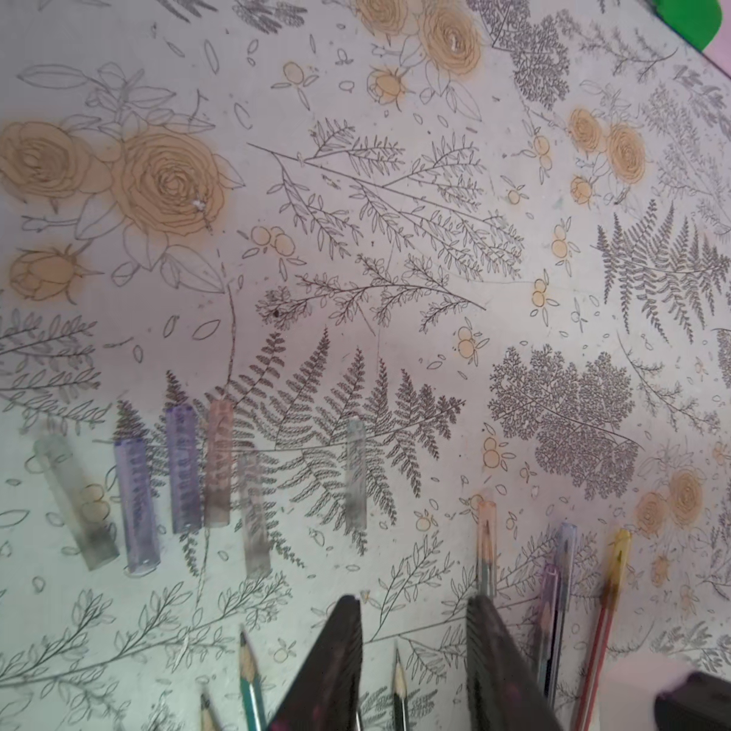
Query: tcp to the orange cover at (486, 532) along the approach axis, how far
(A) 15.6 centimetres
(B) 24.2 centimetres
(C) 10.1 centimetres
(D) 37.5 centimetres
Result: C
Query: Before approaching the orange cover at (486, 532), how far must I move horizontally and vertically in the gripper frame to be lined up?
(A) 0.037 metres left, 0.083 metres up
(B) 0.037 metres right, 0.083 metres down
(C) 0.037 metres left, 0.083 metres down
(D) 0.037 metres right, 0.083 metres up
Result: B
